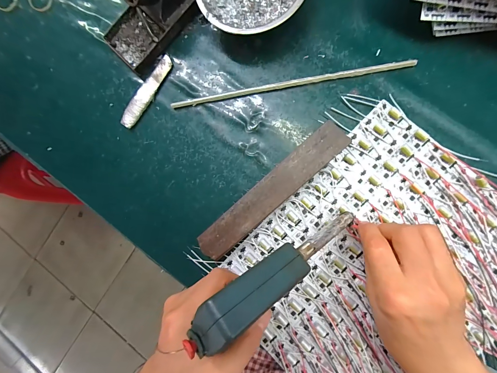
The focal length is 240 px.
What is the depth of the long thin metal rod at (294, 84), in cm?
27.7
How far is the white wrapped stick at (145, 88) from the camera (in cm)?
30.2
